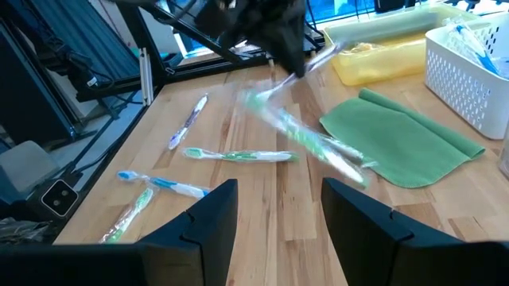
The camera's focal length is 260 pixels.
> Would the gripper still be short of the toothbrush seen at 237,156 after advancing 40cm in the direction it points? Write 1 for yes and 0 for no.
0
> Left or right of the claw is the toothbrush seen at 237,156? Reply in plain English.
To line up with the toothbrush seen at 237,156, the gripper must shift left.
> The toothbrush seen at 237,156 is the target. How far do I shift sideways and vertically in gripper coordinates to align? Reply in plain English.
Aligning the claw with the toothbrush seen at 237,156 in the gripper frame takes 4.6cm left and 10.5cm down.
